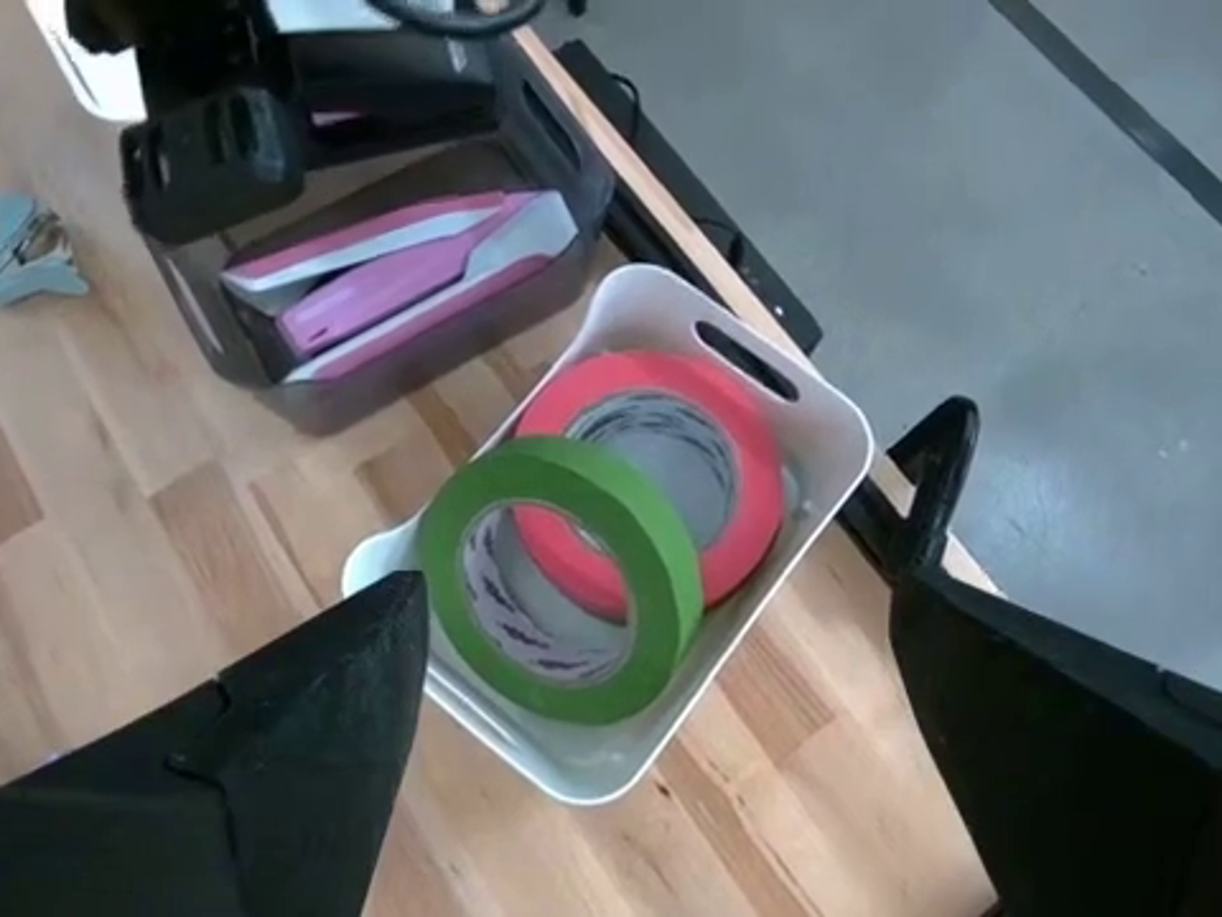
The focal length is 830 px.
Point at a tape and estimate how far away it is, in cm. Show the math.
Position in the image: (584, 678)
Edge pixels: (457, 471), (668, 682)
Apparent size = √((668 − 457)² + (682 − 471)²) = 298 px
Physical size ≈ 11.7 cm
Depth = focal length × physical size / apparent size = 830 × 11.7 / 298 = 32.6 cm
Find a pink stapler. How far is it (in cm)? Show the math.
Position in the image: (441, 253)
Edge pixels: (277, 323), (571, 221)
Apparent size = √((571 − 277)² + (323 − 221)²) = 311 px
Physical size ≈ 15.4 cm
Depth = focal length × physical size / apparent size = 830 × 15.4 / 311 = 41.1 cm
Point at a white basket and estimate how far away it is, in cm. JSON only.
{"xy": [584, 762], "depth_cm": 33.3}
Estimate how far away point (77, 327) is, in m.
0.44
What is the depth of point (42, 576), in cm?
39.5
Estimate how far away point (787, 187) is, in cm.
150.6
